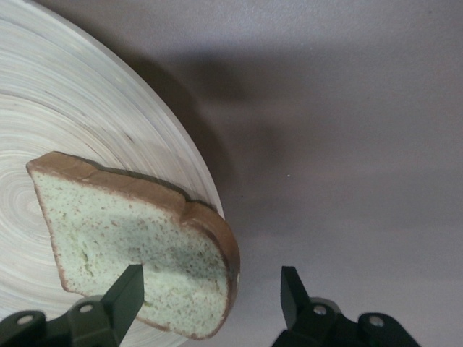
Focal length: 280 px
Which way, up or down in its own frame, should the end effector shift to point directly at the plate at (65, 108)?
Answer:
Up
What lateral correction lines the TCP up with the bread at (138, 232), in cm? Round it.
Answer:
Left by 5 centimeters
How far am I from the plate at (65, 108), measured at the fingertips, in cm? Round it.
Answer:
13 centimeters
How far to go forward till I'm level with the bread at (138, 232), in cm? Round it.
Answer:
1 centimeter
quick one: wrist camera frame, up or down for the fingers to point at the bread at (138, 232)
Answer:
Up
